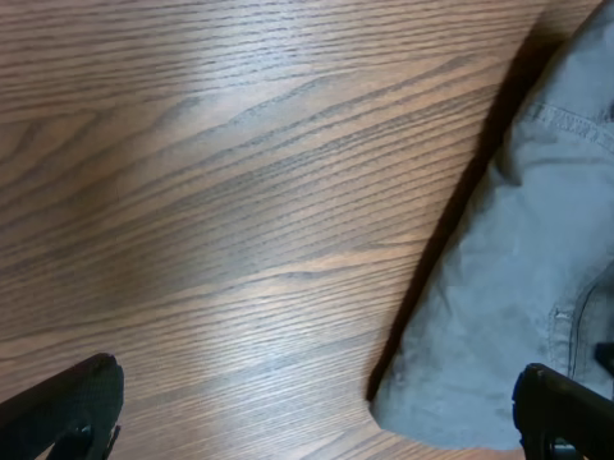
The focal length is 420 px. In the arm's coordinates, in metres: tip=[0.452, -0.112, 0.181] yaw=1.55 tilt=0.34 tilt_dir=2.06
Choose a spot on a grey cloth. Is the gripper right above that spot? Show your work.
Grey cloth: pixel (585, 261)
Where the gripper would land: (233, 201)
Error right in the image: about 0.275 m
Error up in the image: about -0.056 m
Image right, in the arm's axes = (cos(yaw), sin(yaw)) = (cos(1.55), sin(1.55)) = (0.021, 1.000)
Image up, in the arm's axes = (-sin(yaw), cos(yaw)) = (-1.000, 0.021)
Move = error right * image right + error up * image up = 0.275 * (0.021, 1.000) + (-0.056) * (-1.000, 0.021) = (0.062, 0.274) m
New position = tip + move = (0.452, -0.112) + (0.062, 0.274) = (0.514, 0.162) m
Length of the move = sqrt(0.062^2 + 0.274^2) = 0.281 m
Lined up (within 0.02 m)? 0.281 >= 0.02, so no
